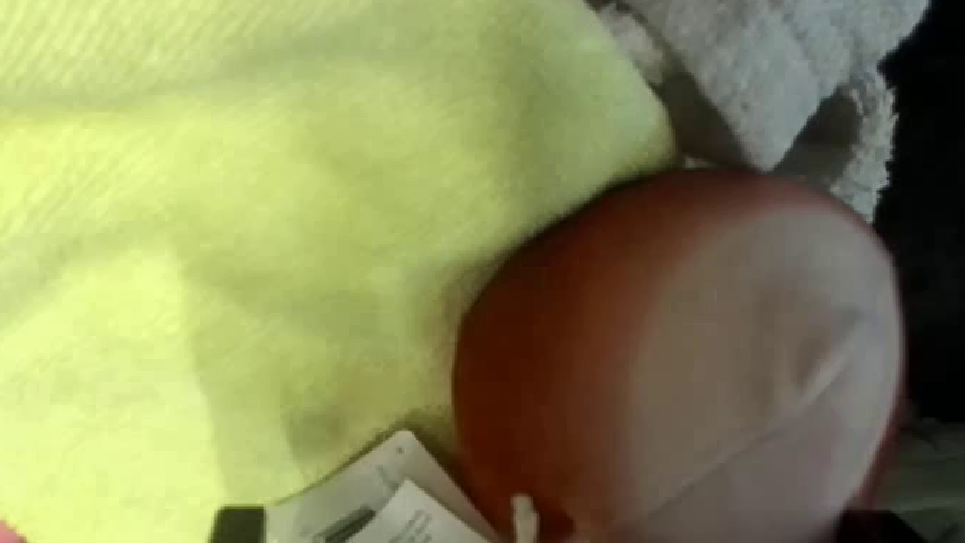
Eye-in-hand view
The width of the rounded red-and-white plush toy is 5.9 centimeters.
